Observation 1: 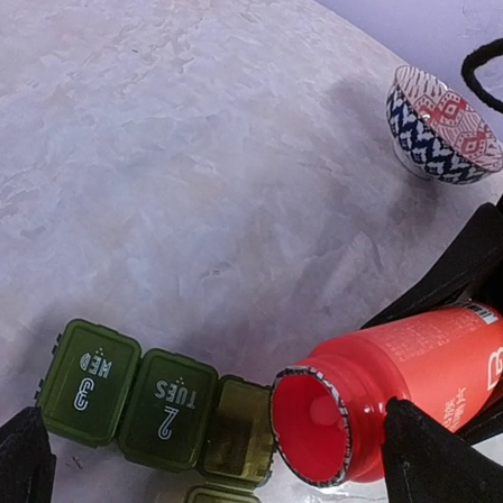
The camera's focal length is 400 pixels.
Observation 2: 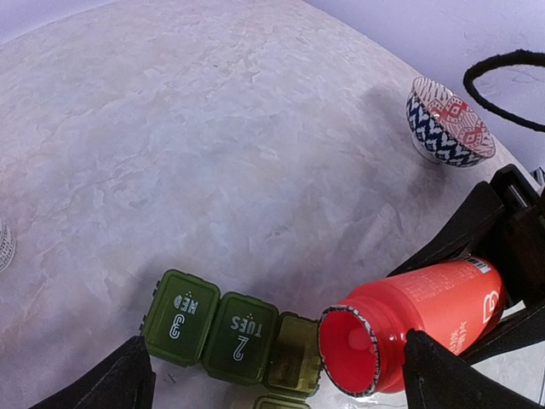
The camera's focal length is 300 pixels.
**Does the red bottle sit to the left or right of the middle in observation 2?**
Right.

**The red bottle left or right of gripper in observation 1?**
Right.

